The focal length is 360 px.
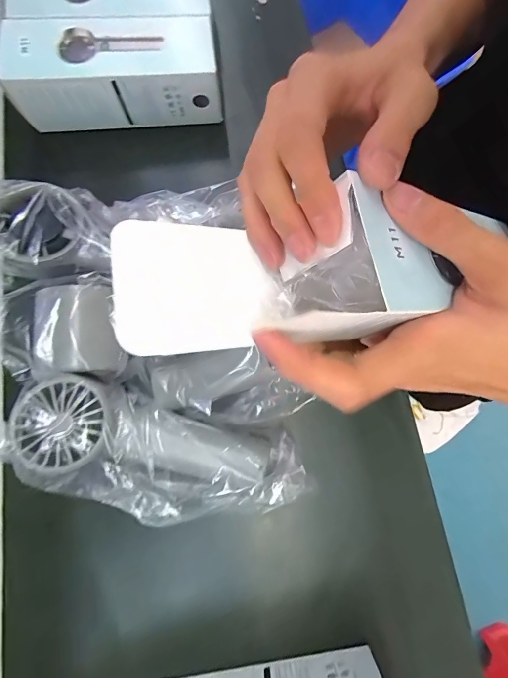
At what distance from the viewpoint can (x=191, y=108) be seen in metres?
0.299

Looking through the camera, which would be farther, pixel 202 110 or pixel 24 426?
pixel 202 110

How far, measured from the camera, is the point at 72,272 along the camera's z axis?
26.6cm

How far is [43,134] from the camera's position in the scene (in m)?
0.316

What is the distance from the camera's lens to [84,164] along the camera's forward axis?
0.349 meters

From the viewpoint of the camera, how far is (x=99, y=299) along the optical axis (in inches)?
9.69

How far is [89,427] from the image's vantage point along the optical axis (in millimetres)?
234

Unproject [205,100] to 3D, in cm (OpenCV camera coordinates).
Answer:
(-4.2, -21.0, 29.1)

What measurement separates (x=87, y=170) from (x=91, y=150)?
2.3 centimetres

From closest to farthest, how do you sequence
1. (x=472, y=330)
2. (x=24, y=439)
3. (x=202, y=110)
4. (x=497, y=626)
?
(x=472, y=330)
(x=24, y=439)
(x=202, y=110)
(x=497, y=626)

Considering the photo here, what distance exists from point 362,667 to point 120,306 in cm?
27.0

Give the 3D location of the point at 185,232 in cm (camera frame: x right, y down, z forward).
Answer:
(-3.0, -5.0, 15.9)

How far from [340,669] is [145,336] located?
0.825ft

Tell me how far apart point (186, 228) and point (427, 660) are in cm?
34.2

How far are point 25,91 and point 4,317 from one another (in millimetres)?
183

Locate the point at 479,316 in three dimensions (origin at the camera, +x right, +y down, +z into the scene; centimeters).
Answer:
(8.9, -1.0, 13.4)

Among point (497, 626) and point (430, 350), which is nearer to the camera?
point (430, 350)

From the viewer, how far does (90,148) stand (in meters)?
0.334

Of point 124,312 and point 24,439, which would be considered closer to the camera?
point 124,312

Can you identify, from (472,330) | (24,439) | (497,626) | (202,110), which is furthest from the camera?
(497,626)

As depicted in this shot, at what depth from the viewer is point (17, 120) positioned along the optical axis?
30.1cm

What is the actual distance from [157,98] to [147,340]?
0.831ft

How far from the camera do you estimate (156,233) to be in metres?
0.153
